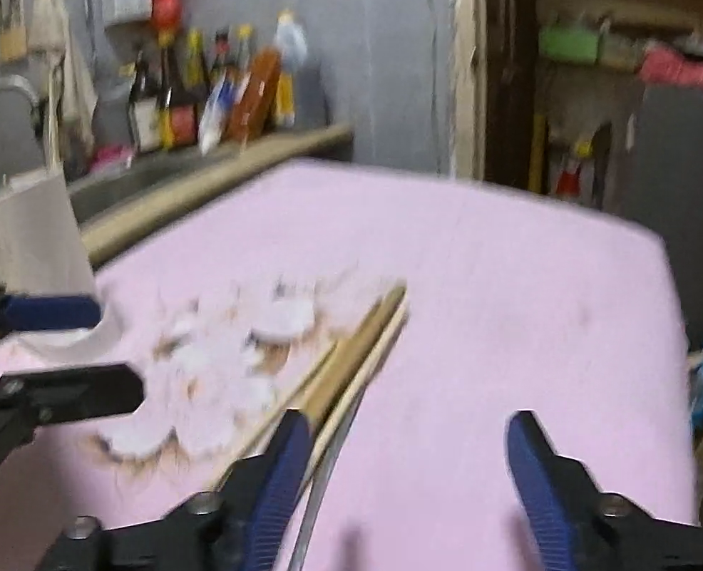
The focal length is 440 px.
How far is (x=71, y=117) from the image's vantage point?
2.457 feet

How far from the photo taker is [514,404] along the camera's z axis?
199 millimetres

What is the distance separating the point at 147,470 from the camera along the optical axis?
0.186 m

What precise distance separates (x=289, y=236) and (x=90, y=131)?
28.53 inches

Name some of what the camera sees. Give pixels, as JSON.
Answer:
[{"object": "sink tap", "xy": [8, 83]}]

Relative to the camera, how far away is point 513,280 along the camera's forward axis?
298mm

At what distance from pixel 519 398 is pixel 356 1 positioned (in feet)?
2.631

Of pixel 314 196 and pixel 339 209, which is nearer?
pixel 339 209

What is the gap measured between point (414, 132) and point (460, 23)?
0.235 meters

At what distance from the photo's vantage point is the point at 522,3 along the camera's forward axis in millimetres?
1253

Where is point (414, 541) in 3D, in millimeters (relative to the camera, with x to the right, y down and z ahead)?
(22, 97, 145)

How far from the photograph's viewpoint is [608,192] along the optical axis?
1282mm

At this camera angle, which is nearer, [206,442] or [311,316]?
[206,442]

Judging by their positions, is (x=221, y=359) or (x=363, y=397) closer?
(x=363, y=397)

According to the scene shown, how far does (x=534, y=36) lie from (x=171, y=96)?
138.5 cm

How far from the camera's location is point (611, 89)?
4.990ft

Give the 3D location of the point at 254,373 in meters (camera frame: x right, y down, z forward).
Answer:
(-0.056, 0.050, 0.244)

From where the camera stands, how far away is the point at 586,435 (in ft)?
0.567
